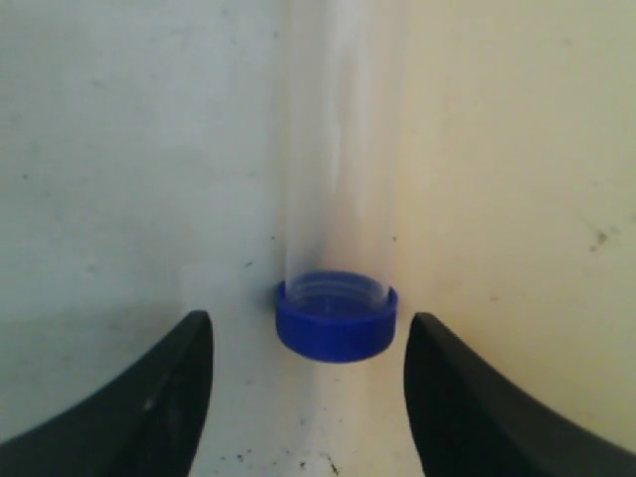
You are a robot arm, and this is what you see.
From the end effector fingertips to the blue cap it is 1 cm.
